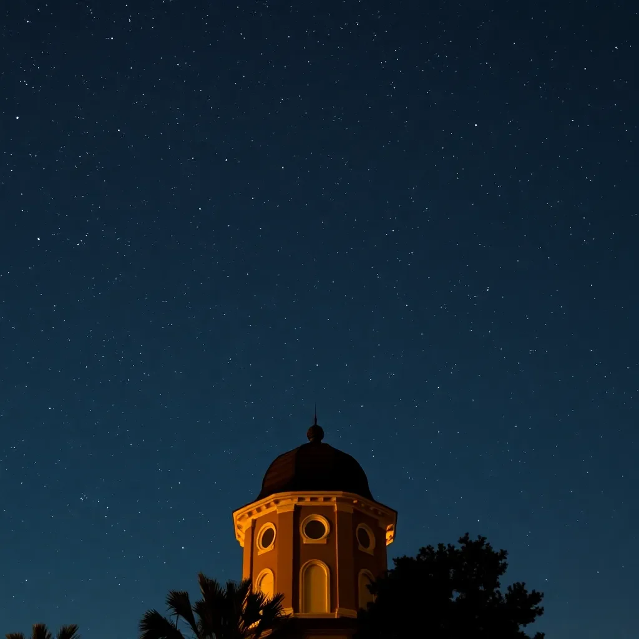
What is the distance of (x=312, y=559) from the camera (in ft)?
92.0

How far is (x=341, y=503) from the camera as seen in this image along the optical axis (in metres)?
29.0

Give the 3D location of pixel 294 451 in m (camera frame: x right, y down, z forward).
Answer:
(-0.93, 4.85, 31.47)

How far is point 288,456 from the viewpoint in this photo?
31297 millimetres

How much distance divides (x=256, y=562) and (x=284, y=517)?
1832 millimetres

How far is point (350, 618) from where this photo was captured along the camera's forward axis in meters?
26.9

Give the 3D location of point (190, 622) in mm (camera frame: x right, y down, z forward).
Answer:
(-3078, 7237, 20469)

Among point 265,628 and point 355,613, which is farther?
point 355,613

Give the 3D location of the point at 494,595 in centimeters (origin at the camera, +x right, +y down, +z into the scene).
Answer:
(459, 723, 2248)

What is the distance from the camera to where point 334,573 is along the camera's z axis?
27844 mm

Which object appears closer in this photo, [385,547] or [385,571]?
[385,571]

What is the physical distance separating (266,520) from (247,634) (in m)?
8.85

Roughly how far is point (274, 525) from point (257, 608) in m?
8.06

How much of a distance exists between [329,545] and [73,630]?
9.33 meters

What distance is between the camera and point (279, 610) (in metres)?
22.3

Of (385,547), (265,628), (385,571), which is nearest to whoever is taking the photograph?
(265,628)

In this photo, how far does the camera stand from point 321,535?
28500mm

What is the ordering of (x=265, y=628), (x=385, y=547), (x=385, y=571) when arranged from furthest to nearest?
(x=385, y=547) > (x=385, y=571) > (x=265, y=628)

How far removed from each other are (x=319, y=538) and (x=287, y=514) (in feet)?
4.46

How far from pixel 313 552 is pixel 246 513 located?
3.08 m

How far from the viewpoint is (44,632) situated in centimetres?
2166

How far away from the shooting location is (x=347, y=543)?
28.4 metres
